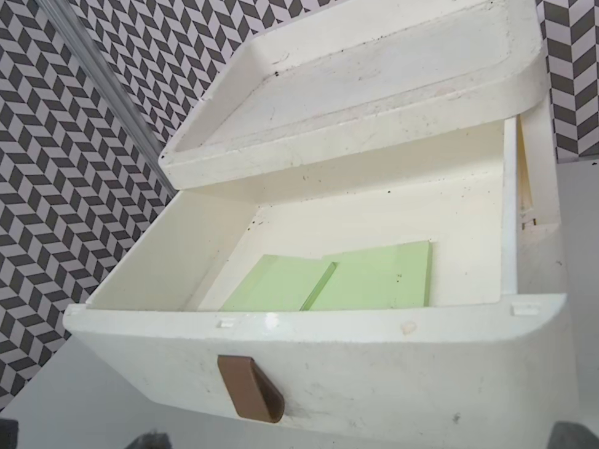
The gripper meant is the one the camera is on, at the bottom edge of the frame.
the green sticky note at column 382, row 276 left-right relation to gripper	Right.
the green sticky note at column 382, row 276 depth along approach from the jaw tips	0.147 meters.
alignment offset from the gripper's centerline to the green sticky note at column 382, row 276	0.030 meters right and 0.063 meters down.
